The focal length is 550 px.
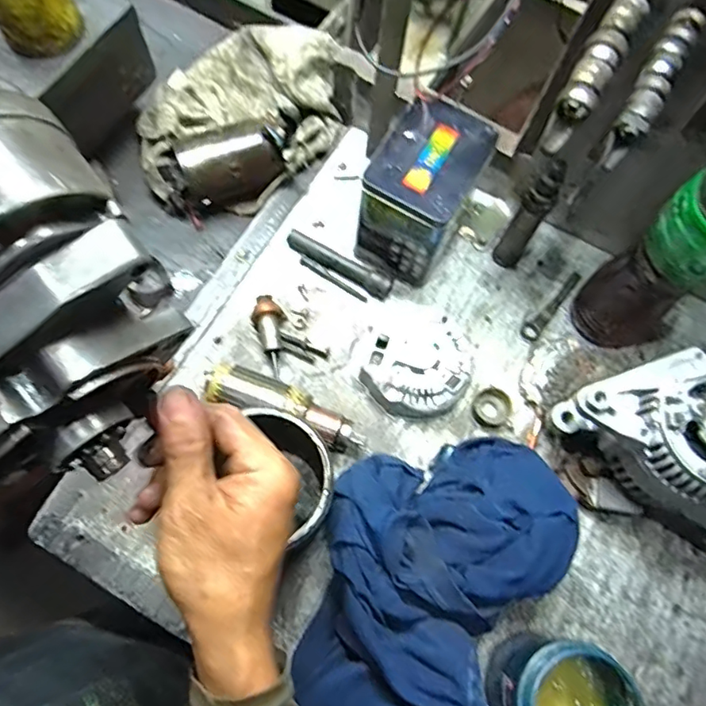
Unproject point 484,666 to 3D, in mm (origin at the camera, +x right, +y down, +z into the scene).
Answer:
(119, 286, 483)

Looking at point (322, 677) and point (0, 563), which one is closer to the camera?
point (322, 677)

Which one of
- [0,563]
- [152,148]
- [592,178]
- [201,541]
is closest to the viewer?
[201,541]

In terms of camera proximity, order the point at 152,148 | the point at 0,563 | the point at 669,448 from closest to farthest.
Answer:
the point at 669,448
the point at 152,148
the point at 0,563

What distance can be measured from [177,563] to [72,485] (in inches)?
13.12

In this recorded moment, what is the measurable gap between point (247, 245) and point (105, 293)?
1.408ft

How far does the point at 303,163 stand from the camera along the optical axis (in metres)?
0.666

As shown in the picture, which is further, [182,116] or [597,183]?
[182,116]

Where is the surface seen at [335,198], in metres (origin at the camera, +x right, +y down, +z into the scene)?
(-0.021, -0.179, 0.665)

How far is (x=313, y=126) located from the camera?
2.221 feet

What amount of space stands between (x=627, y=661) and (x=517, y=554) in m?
0.175

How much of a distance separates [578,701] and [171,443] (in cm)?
41.9

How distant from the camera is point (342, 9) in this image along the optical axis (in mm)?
1117

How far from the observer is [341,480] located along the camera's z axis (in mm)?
498

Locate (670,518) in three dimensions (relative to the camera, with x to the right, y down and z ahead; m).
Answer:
(0.314, 0.165, 0.544)

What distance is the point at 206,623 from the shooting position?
0.823ft

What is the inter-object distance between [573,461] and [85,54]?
0.630 m

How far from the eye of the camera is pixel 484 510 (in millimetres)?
473

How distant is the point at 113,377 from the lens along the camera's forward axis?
0.751 ft

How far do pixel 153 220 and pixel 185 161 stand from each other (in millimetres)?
87

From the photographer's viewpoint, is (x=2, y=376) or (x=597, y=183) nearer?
(x=2, y=376)

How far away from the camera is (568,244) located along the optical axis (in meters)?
0.656

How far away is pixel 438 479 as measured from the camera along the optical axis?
0.509 metres
